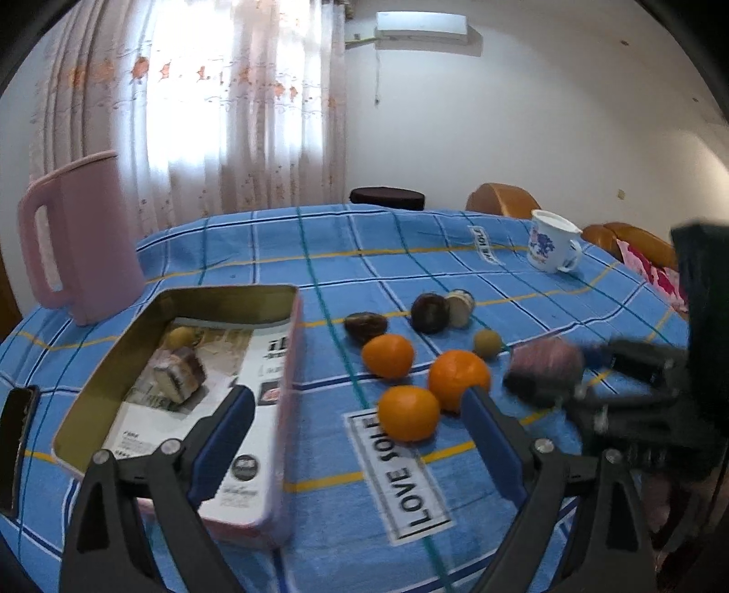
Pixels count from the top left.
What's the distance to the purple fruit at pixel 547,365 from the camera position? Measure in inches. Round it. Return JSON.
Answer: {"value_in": 5}
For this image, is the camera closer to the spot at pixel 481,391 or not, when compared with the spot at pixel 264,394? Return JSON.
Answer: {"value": true}
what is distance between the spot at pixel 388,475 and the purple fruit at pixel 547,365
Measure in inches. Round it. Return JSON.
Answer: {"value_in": 4}
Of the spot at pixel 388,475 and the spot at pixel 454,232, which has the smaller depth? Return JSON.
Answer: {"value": "spot at pixel 388,475"}
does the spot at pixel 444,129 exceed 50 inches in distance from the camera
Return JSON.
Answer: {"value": true}
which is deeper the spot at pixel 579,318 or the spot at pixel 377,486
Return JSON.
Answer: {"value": "spot at pixel 579,318"}
